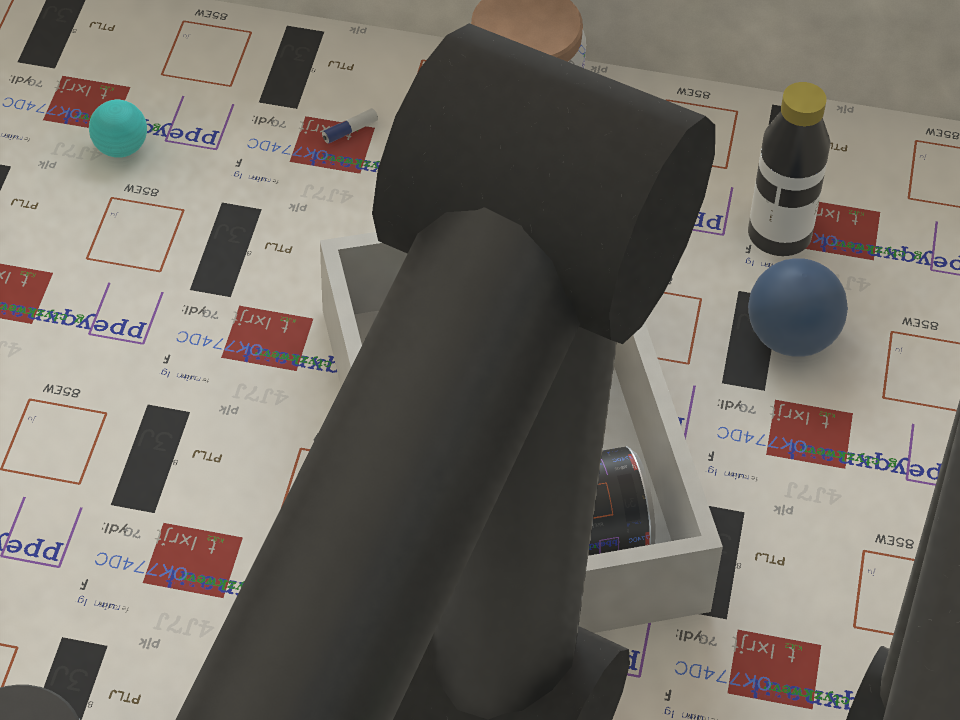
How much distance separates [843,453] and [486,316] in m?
0.74

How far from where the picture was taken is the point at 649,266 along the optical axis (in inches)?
39.44

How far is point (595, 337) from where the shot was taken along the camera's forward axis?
104.4 centimetres

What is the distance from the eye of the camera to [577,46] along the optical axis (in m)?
1.73

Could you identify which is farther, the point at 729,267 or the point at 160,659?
the point at 729,267

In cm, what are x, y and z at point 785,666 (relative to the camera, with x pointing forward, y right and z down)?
(154.5, 19.5, 19.6)

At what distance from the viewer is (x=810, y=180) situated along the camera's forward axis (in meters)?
1.70

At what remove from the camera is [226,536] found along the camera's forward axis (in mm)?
1597

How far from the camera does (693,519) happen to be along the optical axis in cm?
153.0

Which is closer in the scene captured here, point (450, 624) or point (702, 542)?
point (450, 624)

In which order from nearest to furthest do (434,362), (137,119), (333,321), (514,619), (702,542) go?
(434,362) → (514,619) → (702,542) → (333,321) → (137,119)

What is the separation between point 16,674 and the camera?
1527mm

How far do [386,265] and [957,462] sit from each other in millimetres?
785

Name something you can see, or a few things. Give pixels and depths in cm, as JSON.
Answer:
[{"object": "ball", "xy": [798, 307], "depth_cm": 165.3}]

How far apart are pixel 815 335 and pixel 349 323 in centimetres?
32.0

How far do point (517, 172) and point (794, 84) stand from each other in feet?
2.45

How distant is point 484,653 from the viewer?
3.991 ft

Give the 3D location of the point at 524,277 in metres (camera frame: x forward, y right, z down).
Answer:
(0.966, 0.018, -0.033)
